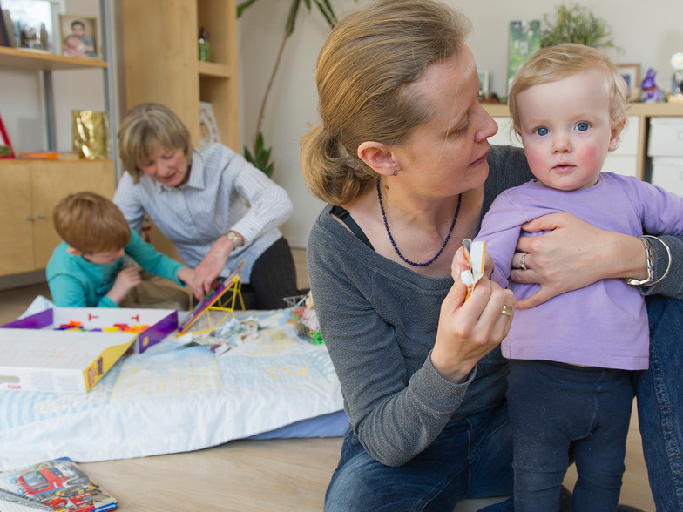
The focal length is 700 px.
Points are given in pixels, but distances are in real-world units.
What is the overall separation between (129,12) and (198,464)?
2.80 m

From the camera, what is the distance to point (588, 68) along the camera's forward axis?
1.00 metres

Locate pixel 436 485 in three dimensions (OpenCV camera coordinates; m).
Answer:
(0.15, 0.36, 1.09)

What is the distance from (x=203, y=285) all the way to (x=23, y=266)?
1197 mm

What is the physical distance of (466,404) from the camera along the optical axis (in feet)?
3.85

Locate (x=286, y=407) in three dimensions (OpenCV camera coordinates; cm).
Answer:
(-13, 37, 174)

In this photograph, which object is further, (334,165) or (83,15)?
(83,15)

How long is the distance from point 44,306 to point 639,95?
3076mm

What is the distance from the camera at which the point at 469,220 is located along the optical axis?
119cm

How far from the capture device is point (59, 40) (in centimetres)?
333

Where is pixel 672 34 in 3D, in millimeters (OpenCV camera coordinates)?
(1840, -1234, 3708)

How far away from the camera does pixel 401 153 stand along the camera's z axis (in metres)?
1.02

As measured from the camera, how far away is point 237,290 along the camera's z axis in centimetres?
252

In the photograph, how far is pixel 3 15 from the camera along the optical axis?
3182 millimetres

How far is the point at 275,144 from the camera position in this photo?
505 cm

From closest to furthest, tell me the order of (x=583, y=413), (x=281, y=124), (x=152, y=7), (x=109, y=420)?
(x=583, y=413) → (x=109, y=420) → (x=152, y=7) → (x=281, y=124)

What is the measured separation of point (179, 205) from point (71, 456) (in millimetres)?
1101

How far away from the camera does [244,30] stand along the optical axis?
5002 millimetres

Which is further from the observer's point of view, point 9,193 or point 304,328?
point 9,193

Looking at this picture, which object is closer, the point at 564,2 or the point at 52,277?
the point at 52,277

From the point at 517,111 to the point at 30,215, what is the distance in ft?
8.73

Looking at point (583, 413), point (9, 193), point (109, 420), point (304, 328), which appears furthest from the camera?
point (9, 193)

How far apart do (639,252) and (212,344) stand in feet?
4.57
